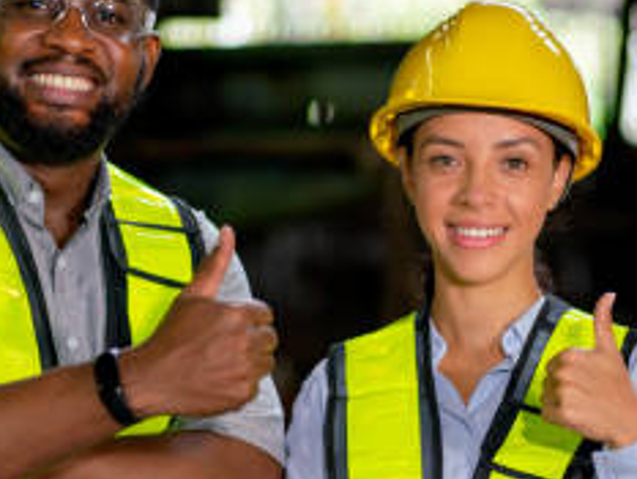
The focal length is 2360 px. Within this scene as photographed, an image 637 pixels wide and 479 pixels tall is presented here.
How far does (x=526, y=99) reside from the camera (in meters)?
2.54

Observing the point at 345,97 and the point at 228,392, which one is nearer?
the point at 228,392

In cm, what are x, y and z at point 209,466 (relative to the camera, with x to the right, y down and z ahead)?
(-12, 24, 251)

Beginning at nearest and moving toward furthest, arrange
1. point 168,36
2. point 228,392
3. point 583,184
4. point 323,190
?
point 228,392
point 583,184
point 323,190
point 168,36

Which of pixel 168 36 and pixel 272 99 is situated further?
pixel 168 36

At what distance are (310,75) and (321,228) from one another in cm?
340

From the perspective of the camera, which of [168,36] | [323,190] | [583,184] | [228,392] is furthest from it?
[168,36]

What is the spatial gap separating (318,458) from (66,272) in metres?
0.34

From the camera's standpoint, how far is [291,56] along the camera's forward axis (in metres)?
8.21

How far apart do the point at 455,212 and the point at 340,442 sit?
276mm

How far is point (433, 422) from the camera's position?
2508 millimetres

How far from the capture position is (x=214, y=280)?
237cm

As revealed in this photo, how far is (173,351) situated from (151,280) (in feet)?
1.03

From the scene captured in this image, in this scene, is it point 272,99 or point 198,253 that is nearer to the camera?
point 198,253

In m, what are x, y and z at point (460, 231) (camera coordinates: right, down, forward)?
(0.15, -0.01, 2.54)

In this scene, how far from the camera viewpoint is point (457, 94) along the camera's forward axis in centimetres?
255

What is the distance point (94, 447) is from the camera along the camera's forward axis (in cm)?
239

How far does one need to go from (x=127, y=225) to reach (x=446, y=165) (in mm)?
363

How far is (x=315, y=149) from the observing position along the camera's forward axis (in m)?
7.78

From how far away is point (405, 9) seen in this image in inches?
620

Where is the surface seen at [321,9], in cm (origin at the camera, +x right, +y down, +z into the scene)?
(2, -155, 1601)

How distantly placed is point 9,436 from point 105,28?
1.67 ft

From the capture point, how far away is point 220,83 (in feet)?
27.4
